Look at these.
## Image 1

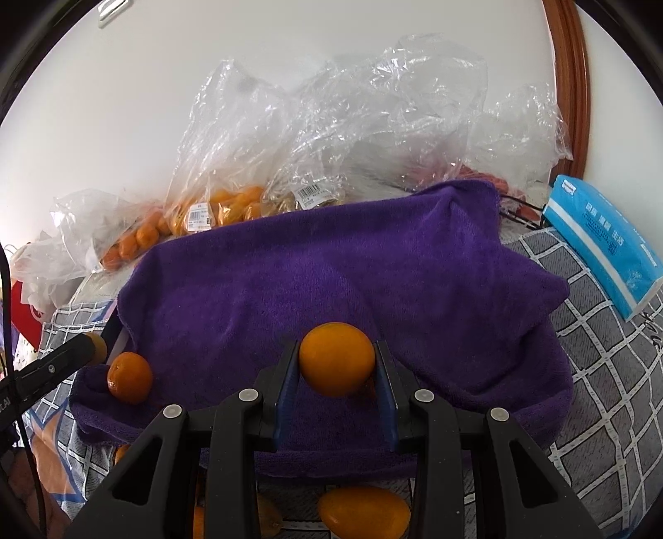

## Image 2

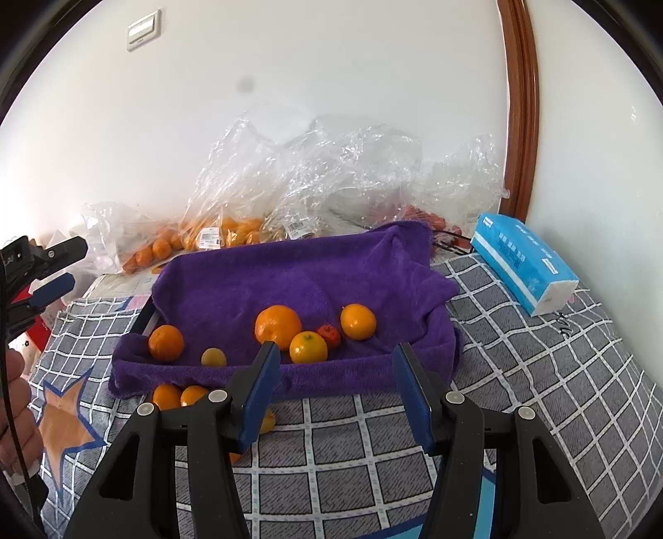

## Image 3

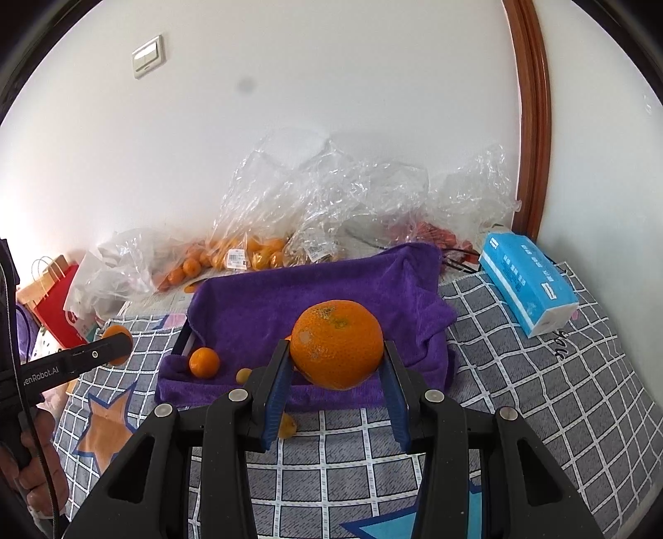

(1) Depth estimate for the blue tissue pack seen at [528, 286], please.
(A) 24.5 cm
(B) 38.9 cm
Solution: A
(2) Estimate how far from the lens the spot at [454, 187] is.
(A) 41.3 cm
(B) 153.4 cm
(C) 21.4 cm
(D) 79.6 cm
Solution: A
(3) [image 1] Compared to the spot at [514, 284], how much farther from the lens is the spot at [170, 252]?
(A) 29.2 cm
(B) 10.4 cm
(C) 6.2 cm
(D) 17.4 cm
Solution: B
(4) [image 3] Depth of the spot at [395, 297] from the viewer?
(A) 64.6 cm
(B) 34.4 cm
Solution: B
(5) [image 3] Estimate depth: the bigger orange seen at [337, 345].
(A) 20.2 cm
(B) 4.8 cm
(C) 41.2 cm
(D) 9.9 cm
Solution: D
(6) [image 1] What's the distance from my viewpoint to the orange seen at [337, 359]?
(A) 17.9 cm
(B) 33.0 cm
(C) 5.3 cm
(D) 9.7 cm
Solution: D
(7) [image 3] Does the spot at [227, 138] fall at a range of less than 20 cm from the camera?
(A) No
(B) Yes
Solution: A
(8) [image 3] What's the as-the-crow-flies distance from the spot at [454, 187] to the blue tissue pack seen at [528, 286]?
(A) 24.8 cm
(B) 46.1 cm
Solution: A
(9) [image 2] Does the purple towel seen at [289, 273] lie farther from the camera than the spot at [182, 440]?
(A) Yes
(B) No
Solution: A
